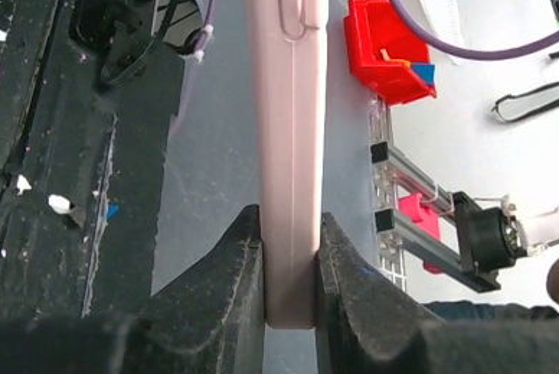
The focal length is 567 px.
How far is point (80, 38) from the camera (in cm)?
43.5
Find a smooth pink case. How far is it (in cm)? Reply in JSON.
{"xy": [290, 16], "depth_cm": 8.6}
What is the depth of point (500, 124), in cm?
235.0
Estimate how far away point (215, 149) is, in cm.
53.7
